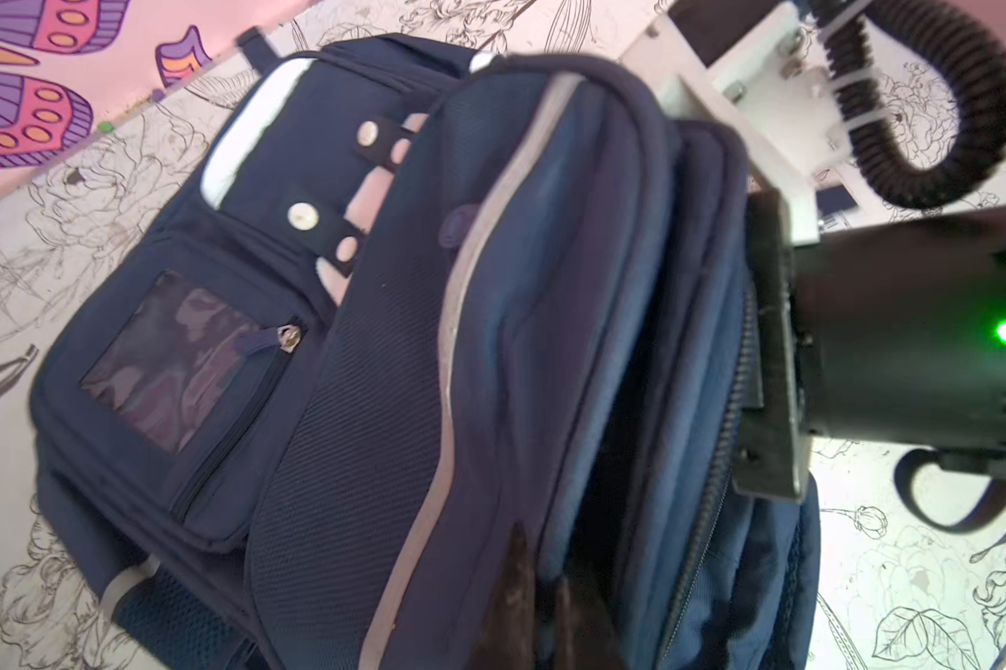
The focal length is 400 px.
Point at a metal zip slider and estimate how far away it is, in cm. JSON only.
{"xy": [283, 337], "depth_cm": 21.6}
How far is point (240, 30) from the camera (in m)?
0.371
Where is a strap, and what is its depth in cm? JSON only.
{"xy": [251, 42], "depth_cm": 36.7}
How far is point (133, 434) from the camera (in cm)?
20.8
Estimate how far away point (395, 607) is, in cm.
13.5
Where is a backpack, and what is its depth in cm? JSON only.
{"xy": [255, 429], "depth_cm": 20.7}
